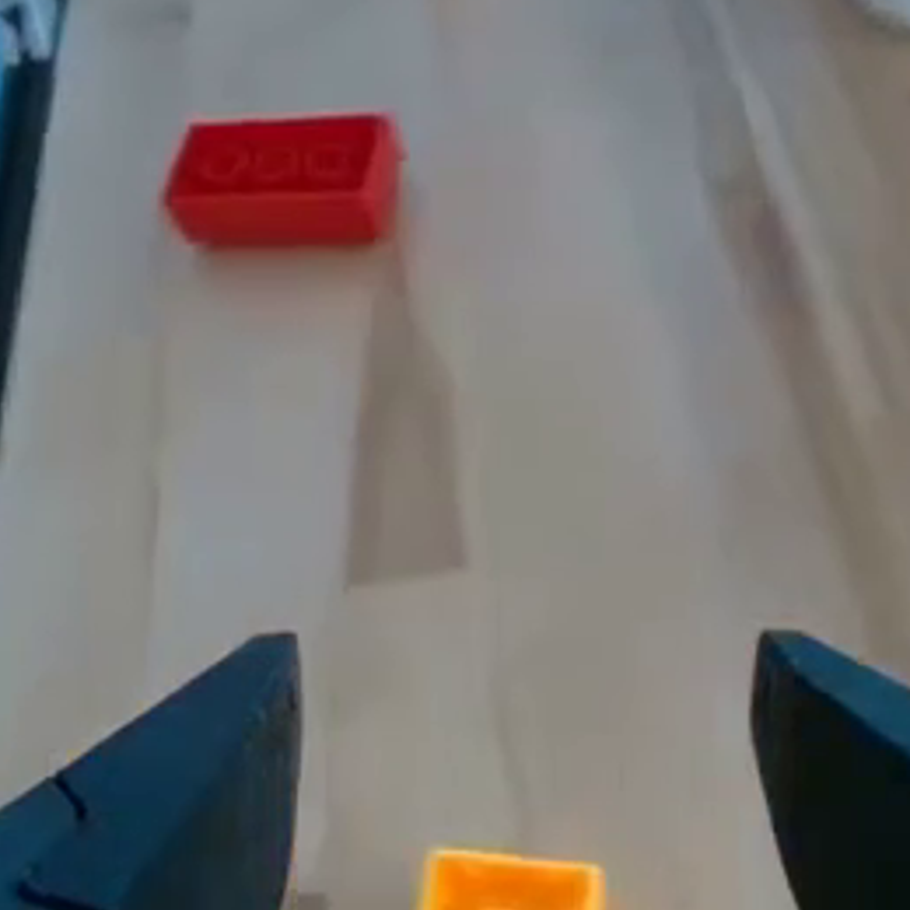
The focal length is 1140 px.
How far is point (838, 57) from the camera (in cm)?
32.5
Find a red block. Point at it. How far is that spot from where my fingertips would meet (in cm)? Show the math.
Where the fingertips would meet: at (540, 679), depth ≈ 10.9 cm
Red block: at (281, 183), depth ≈ 32.5 cm
Forward = object depth - fingertip depth = 32.5 - 10.9 = 21.6 cm
Right of the fingertips ≈ -5.3 cm
Down from the fingertips ≈ -10.5 cm
Distance = sqrt(forward^2 + right^2 + down^2) = sqrt(21.6^2 + (-5.3)^2 + (-10.5)^2) = 24.6 cm
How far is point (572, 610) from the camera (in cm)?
25.4
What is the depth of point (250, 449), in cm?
29.9
